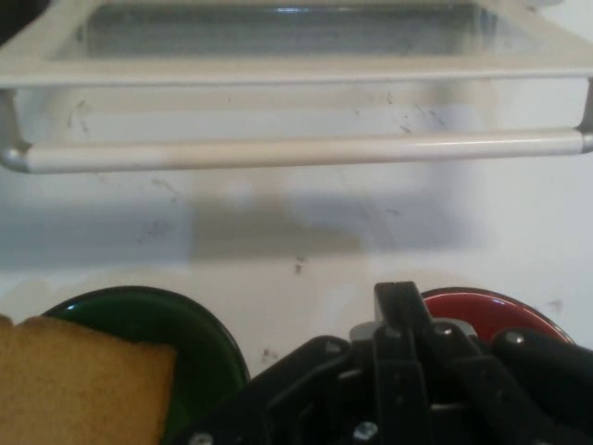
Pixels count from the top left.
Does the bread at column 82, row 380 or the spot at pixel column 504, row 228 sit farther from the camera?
the spot at pixel column 504, row 228
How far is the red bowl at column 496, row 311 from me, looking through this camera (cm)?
about 37.5 centimeters
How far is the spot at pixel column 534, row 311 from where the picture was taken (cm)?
about 37.1 centimeters
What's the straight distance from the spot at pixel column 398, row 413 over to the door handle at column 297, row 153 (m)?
about 0.249 meters
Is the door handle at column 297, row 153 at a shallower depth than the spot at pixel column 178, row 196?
yep
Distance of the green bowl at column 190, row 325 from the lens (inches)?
about 13.7 inches
